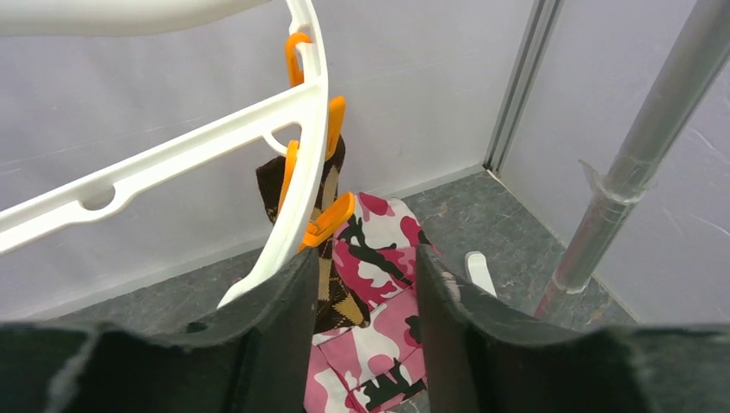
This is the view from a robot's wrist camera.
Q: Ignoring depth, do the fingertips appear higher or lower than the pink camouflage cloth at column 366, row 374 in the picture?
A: Higher.
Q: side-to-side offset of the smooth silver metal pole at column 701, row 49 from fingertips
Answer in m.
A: Right by 0.133 metres.
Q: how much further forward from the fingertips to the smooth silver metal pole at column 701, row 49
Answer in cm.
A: 6.0 centimetres.
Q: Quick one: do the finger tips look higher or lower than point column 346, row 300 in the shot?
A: Higher.
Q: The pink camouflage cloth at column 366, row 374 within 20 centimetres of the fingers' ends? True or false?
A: False.
